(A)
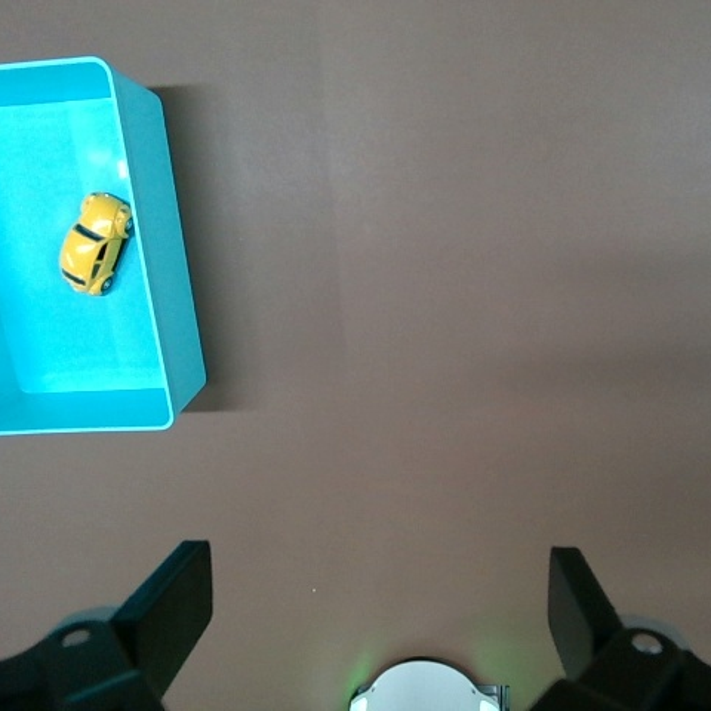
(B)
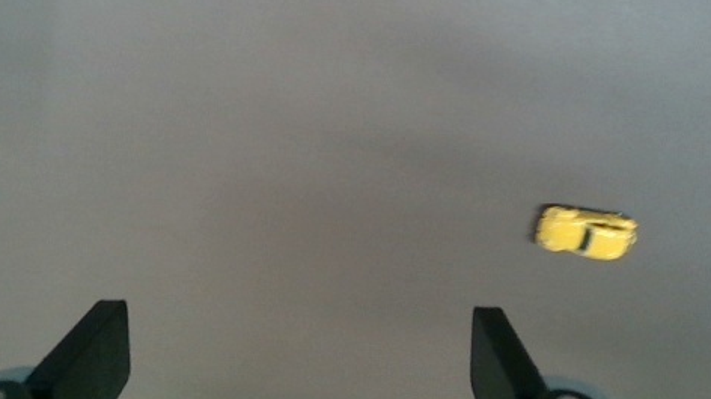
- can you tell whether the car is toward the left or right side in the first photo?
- Left
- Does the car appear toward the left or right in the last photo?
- Right
